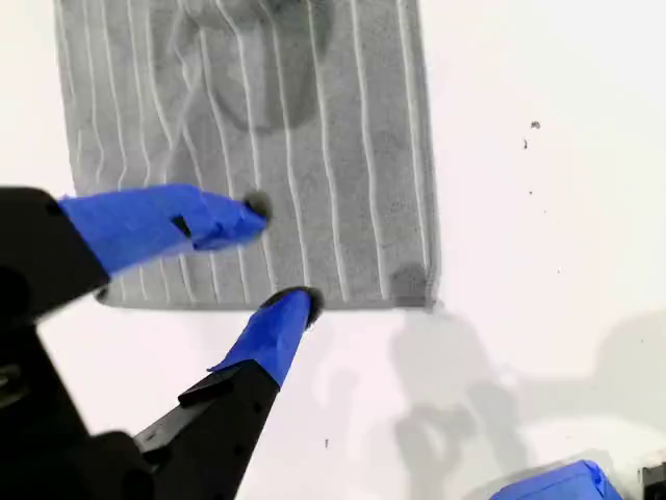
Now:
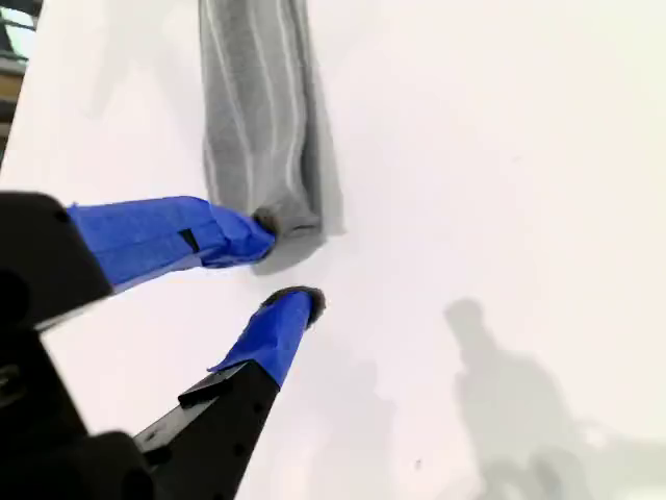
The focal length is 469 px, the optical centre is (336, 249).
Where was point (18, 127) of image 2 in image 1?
out of view
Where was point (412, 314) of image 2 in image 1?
[322, 322]
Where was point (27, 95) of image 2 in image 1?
out of view
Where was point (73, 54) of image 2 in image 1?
out of view
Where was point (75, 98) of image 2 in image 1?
out of view
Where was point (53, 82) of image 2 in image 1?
out of view
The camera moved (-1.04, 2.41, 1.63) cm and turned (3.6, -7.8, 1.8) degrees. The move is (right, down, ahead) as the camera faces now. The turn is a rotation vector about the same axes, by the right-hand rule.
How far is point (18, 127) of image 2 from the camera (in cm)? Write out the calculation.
Match in image 1: out of view, so can't triangulate
Depth ≈ 62.1 cm
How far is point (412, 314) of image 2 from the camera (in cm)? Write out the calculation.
Match in image 1: (322, 322)
Lens distortion: small
Without the rotation = (322, 322) rotated by (-3.6, 7.8, -1.8) degrees = (389, 352)
Shift in y = 352 - 314 = 38 px
Pixels from centre = 352 - 249 = 103 px
Depth = (focal length × move down - pixels from centre × move ahead) / shift = (469 × 2.41 - 103 × 1.63) / 38 = (1130.29 - 167.89) / 38 = 962.4 / 38 = 25.3 cm
